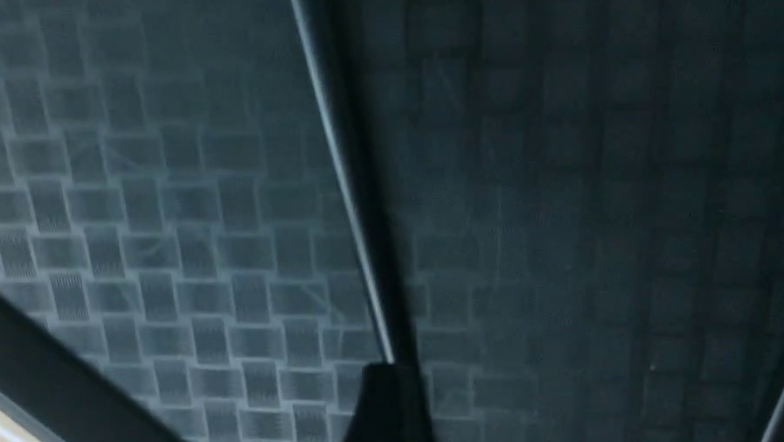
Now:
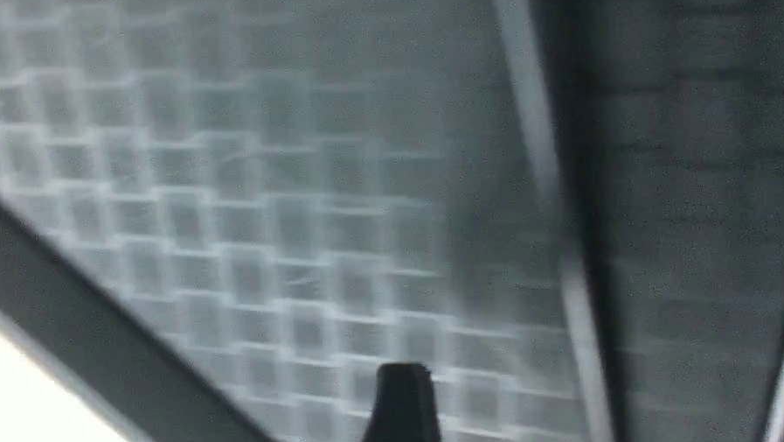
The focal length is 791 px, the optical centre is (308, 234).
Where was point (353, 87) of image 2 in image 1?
[179, 81]
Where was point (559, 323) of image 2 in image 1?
[355, 264]
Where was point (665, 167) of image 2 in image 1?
[413, 130]
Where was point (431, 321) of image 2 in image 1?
[257, 274]
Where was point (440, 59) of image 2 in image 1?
[242, 55]
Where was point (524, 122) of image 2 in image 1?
[309, 101]
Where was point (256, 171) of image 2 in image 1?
[106, 157]
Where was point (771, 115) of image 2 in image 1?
[478, 84]
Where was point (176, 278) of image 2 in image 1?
[43, 259]
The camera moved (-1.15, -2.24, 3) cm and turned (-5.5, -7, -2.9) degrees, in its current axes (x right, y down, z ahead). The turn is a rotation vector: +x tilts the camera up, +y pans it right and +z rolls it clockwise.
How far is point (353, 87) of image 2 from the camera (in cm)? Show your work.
Match in image 1: (179, 81)
Lens distortion: small
Corrected for the turn = (179, 81) rotated by (5.5, 7, 2.9) degrees = (285, -1)
Disparity in y = -1 - 87 = -88 px
Pixels from centre = -1 - 234 = -235 px
Depth = (focal length × move down - pixels from centre × move ahead) / disparity = (791 × (-2.24) - (-235) × 3) / (-88) = (-1771.84 - (-705)) / (-88) = -1066.84 / (-88) = 12.1 cm
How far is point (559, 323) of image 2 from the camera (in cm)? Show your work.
Match in image 1: (355, 264)
Lens distortion: small
Corrected for the turn = (355, 264) rotated by (5.5, 7, 2.9) degrees = (454, 193)
Disparity in y = 193 - 323 = -130 px
Pixels from centre = 193 - 234 = -41 px
Depth = (focal length × move down - pixels from centre × move ahead) / disparity = (791 × (-2.24) - (-41) × 3) / (-130) = (-1771.84 - (-123)) / (-130) = -1648.84 / (-130) = 12.7 cm
